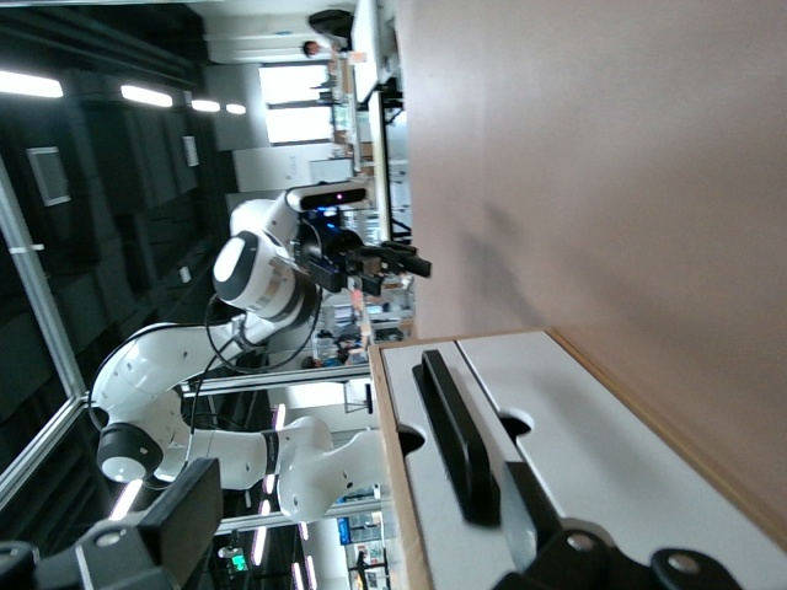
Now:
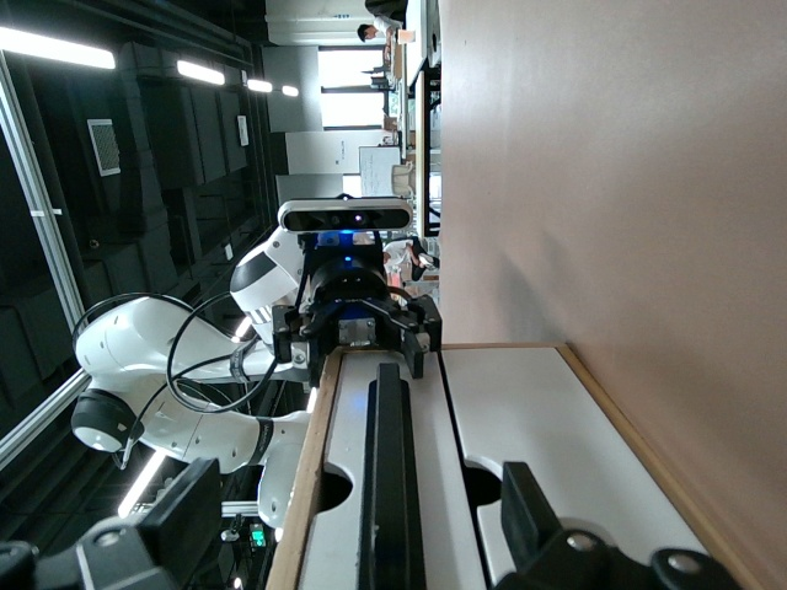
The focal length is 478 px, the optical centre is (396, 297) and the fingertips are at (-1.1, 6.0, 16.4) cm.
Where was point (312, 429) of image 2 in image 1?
[381, 403]
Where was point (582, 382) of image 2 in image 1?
[572, 356]
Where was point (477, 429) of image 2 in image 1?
[502, 392]
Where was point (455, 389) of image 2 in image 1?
[476, 366]
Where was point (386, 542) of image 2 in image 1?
[475, 453]
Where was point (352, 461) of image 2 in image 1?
[418, 420]
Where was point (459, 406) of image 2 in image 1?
[483, 377]
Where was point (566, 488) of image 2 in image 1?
[576, 425]
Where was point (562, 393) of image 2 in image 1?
[558, 363]
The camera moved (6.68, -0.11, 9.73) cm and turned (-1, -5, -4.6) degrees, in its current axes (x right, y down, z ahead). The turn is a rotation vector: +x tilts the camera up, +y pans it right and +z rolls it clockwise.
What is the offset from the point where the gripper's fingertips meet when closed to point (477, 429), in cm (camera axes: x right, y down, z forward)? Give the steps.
Match in image 1: (502, 392)
Lens distortion: small
Corrected for the turn = (502, 392) rotated by (1, 5, 4.6) degrees = (538, 395)
Shift in x = 538 - 477 = 61 px
Pixels from centre = 538 - 396 = 142 px
Depth = (focal length * move right - pixels from centre * move ahead) / shift = (478 * 6.68 - 142 * 9.73) / 61 = (3193.04 - 1381.66) / 61 = 1811.38 / 61 = 29.7 cm
Right of the camera = (x - centre x) * depth / focal length = (477 - 396) * 29.7 / 478 = 5.0 cm
Down from the camera = (y - centre y) * depth / focal length = (429 - 297) * 29.7 / 478 = 8.2 cm
Offset = (right, down, depth) - fingertips = (5.0, 8.2, 29.7) - (-1.1, 6.0, 16.4) = (6.1, 2.2, 13.3) cm
Would closing now pinch that exact spot? no
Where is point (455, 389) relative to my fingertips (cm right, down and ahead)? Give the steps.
Match in image 1: (476, 366)
Lens distortion: small
Corrected for the turn = (476, 366) rotated by (1, 5, 4.6) degrees = (514, 367)
Shift in x = 514 - 455 = 59 px
Pixels from centre = 514 - 396 = 118 px
Depth = (focal length * move right - pixels from centre * move ahead) / shift = (478 * 6.68 - 118 * 9.73) / 59 = (3193.04 - 1148.14) / 59 = 2044.9 / 59 = 34.7 cm
Right of the camera = (x - centre x) * depth / focal length = (455 - 396) * 34.7 / 478 = 4.3 cm
Down from the camera = (y - centre y) * depth / focal length = (389 - 297) * 34.7 / 478 = 6.7 cm
Offset = (right, down, depth) - fingertips = (4.3, 6.7, 34.7) - (-1.1, 6.0, 16.4) = (5.4, 0.7, 18.3) cm
Would closing now pinch that exact spot? no
